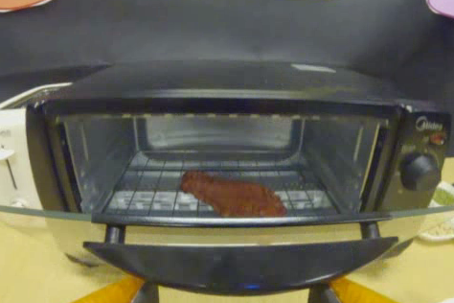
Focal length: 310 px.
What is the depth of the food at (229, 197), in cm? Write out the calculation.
Physical size ≈ 11.6 cm
Edge pixels: (180, 187), (284, 209)
Apparent size = √((284 - 180)² + (209 - 187)²) = 106 px
Distance = focal length × physical size / apparent size = 310 × 11.6 / 106 = 33.9 cm
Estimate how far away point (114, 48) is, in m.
0.514
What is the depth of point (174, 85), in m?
0.217
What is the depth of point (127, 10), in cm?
49.0
